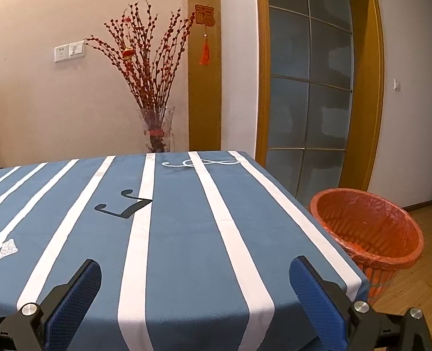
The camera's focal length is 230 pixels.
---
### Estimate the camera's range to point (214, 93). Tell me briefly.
I'd estimate 41.3 in.

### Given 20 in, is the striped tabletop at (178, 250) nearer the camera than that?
Yes.

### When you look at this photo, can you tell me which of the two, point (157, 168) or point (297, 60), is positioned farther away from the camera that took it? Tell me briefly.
It would be point (297, 60).

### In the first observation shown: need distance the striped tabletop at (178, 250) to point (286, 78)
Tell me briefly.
57.4 in or so.

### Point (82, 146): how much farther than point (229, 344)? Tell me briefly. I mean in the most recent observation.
Approximately 31.6 in.

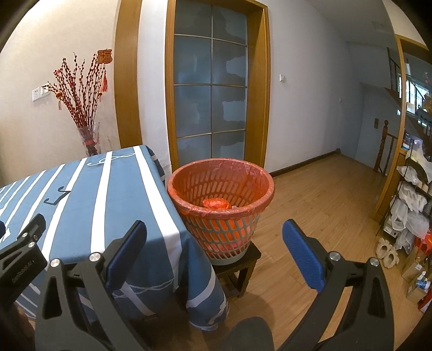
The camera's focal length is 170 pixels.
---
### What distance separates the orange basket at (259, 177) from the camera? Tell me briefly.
It's 18.8 in away.

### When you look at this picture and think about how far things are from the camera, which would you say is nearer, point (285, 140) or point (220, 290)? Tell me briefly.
Point (220, 290), by the look of it.

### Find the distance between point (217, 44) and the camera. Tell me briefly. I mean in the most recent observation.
Depth: 49.3 in.

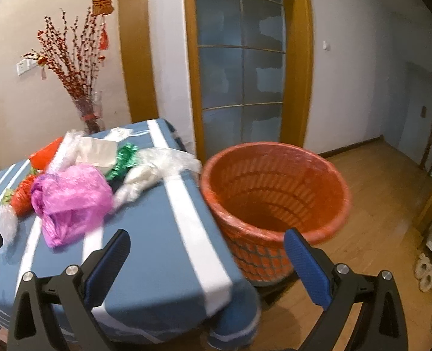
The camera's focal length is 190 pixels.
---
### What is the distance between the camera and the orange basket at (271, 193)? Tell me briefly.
Looks like 18.8 in.

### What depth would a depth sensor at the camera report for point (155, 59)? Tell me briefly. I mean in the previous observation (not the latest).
It's roughly 34.0 in from the lens.

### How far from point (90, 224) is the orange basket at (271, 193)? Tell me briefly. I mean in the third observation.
It comes to 16.6 in.

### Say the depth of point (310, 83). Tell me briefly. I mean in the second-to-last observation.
That's 67.9 in.

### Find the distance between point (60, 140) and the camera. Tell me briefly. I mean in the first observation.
38.1 in, roughly.

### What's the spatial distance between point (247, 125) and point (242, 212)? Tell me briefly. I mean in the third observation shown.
roughly 49.6 in

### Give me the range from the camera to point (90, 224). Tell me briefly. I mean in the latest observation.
Its depth is about 7.8 in.

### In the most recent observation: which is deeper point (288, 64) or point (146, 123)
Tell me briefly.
Point (288, 64) is further.

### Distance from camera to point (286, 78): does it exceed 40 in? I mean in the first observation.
Yes.

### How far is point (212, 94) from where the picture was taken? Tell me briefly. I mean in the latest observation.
52.6 in from the camera.

